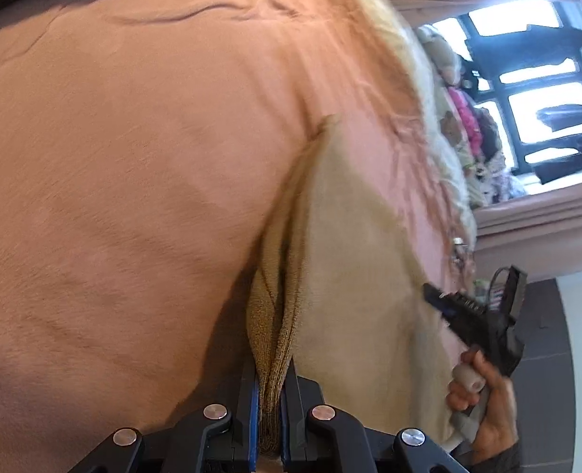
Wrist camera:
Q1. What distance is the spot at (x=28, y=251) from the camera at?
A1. 7.8 centimeters

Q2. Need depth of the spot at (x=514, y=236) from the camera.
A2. 141.4 centimeters

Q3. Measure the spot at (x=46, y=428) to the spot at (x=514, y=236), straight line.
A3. 200.4 centimeters

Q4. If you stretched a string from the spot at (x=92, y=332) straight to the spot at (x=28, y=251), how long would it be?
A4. 4.3 centimeters

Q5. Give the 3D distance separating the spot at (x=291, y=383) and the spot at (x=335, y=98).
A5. 40.1 centimeters

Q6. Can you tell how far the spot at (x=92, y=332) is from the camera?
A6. 9.1 centimeters

